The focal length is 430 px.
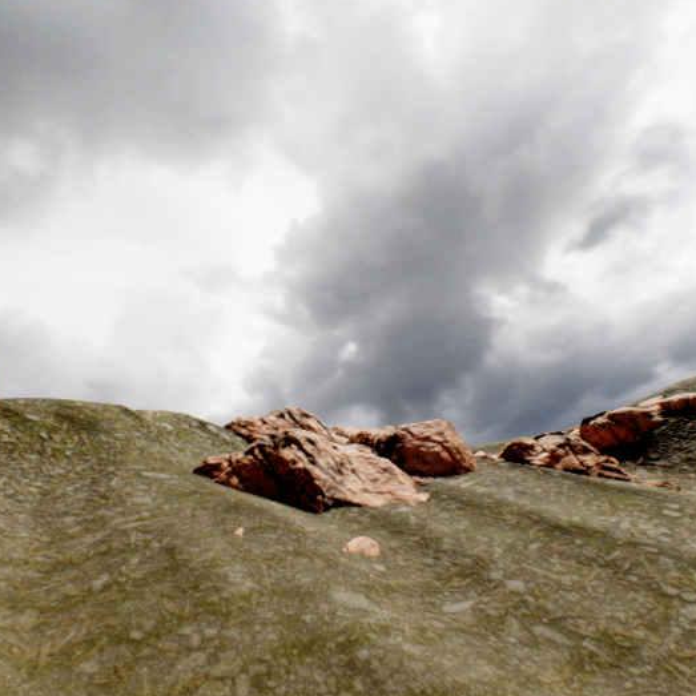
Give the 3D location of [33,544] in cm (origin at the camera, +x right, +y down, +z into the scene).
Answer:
(-1579, 996, 2053)

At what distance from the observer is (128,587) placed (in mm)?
17445

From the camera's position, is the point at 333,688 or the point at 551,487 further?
the point at 551,487

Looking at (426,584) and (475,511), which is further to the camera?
(475,511)

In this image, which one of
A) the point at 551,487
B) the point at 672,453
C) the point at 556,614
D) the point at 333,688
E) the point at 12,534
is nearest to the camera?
the point at 333,688

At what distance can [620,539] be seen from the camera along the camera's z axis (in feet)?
81.1

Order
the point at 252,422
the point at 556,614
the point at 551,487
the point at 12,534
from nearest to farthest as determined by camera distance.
the point at 556,614 → the point at 12,534 → the point at 551,487 → the point at 252,422

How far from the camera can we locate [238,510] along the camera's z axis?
26.3 m

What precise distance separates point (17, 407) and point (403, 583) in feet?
127

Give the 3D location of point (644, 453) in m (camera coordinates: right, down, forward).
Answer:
(32.88, 11.95, 49.28)

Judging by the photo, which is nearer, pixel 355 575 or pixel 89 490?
pixel 355 575

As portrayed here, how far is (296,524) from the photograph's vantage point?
25818 millimetres

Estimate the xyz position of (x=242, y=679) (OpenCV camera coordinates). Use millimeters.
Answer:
(-3341, 10446, 13187)

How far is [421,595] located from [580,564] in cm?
874

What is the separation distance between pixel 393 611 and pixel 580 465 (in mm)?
28807

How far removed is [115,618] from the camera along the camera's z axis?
1555 cm

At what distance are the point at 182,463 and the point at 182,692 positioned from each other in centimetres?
2665

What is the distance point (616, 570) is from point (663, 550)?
12.2 ft

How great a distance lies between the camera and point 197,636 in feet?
48.5

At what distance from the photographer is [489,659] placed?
1580 centimetres

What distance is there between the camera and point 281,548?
71.7ft

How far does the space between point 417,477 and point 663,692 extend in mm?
22943

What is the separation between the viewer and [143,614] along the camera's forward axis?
15.8m
